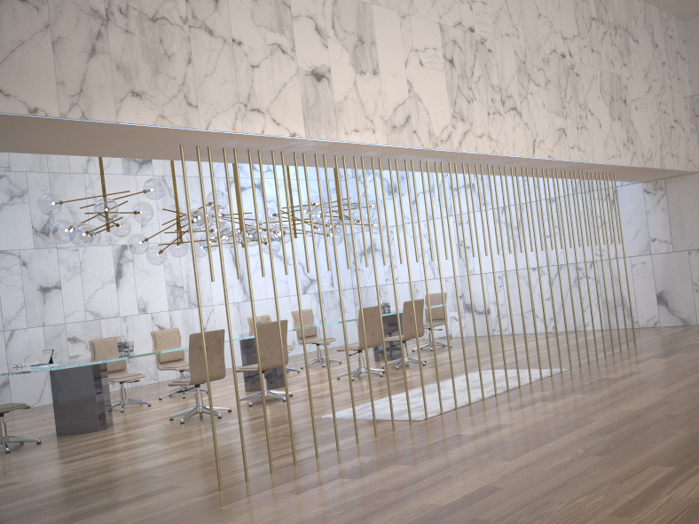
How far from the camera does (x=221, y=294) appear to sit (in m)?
15.4

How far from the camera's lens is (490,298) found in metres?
15.6

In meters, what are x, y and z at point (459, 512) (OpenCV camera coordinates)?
(0.61, 1.39, 4.33)

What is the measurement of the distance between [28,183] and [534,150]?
828 cm

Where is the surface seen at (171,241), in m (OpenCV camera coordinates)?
(-2.49, -0.28, 11.06)

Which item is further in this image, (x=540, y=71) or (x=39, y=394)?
(x=39, y=394)

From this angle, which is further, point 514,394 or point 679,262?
point 679,262

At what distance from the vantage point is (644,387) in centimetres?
759

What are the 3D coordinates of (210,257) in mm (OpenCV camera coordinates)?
(-995, -31, 5671)

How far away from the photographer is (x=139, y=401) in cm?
1088

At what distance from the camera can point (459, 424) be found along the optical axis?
22.6 feet

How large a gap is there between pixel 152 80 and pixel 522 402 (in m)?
4.62

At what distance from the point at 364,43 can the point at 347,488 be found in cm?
373

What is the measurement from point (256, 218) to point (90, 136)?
1377mm

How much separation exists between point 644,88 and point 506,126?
4060mm

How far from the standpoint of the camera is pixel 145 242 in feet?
34.7

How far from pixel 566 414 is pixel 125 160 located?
391 inches

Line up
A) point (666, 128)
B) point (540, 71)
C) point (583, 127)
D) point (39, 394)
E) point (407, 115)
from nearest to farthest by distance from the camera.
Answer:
point (407, 115) < point (540, 71) < point (583, 127) < point (666, 128) < point (39, 394)

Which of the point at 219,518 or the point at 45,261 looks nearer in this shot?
the point at 219,518

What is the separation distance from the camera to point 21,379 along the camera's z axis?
12368 mm

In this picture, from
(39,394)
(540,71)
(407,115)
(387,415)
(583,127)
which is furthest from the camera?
(39,394)

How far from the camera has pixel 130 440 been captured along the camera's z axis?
8.17 metres

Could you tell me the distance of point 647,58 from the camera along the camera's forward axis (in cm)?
1147
